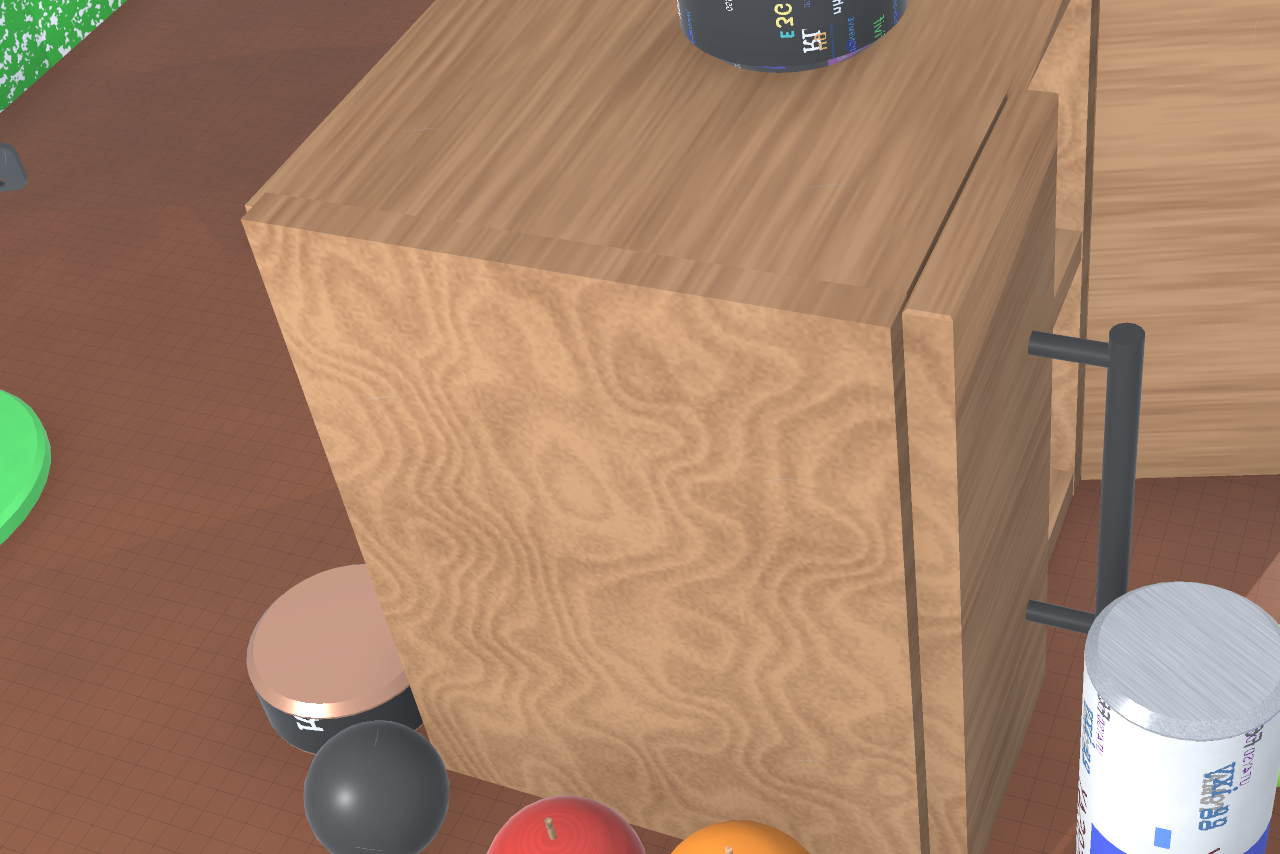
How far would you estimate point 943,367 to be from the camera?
18.83 inches

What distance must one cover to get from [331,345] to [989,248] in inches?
8.40

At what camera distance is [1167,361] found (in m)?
0.75

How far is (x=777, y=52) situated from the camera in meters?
0.55

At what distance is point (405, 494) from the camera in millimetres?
610

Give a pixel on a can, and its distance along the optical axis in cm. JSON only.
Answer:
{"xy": [328, 660], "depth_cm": 74.1}

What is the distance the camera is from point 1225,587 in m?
0.75

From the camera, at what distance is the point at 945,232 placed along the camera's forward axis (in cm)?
49.2

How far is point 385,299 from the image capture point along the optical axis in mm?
543

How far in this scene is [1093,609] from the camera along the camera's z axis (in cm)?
74.8

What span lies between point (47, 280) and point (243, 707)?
0.38m

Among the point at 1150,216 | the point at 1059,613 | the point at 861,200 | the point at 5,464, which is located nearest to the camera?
the point at 861,200

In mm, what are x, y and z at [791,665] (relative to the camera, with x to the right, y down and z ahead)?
(50, 79, 585)

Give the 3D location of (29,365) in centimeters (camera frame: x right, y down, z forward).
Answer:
(-33.8, -3.4, 97.8)

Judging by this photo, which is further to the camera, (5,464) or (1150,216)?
(5,464)

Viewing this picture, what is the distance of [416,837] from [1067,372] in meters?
0.33

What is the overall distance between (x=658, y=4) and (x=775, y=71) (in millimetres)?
66

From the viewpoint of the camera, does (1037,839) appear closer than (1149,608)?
No
